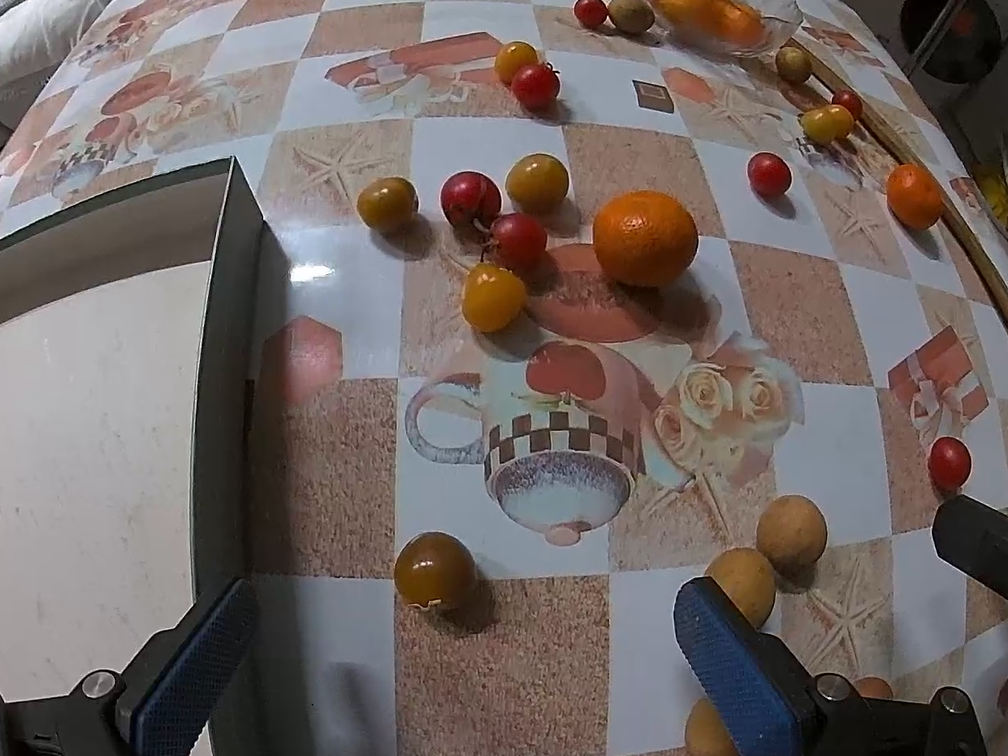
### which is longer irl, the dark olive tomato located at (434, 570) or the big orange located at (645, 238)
the big orange

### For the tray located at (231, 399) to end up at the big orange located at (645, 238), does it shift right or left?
right

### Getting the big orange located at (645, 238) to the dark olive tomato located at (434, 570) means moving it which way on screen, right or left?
left

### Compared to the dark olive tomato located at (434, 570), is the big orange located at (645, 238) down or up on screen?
up

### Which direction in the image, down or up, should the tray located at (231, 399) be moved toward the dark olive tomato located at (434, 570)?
down

